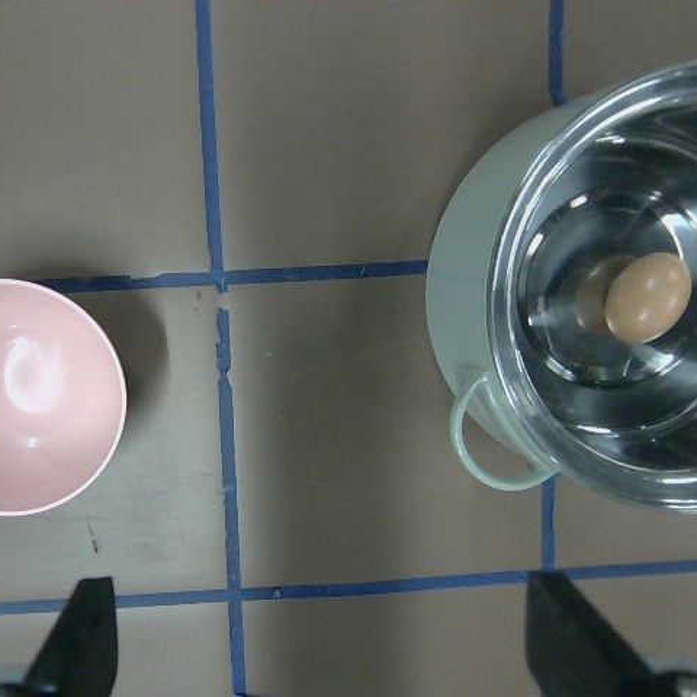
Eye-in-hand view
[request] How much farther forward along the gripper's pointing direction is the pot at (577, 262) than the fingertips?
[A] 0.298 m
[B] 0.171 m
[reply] A
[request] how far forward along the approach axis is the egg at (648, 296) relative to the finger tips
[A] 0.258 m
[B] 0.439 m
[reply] A
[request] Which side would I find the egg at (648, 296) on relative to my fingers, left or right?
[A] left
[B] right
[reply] B
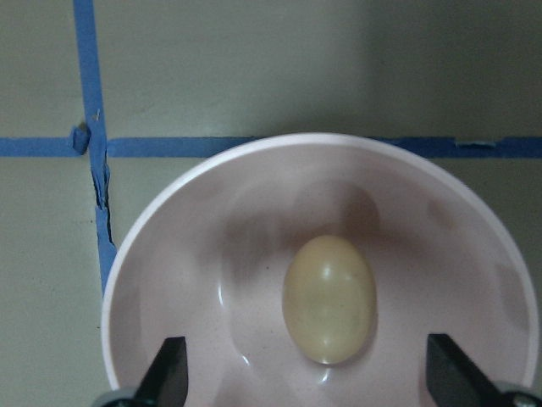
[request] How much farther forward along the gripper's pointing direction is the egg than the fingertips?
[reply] 0.008 m.
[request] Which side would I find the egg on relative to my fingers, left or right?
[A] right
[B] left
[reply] A
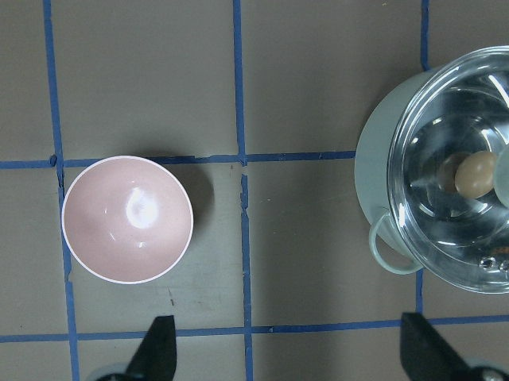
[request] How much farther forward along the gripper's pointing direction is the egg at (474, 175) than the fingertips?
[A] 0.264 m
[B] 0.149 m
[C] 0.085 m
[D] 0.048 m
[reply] A
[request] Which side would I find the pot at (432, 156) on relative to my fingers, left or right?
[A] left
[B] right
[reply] B
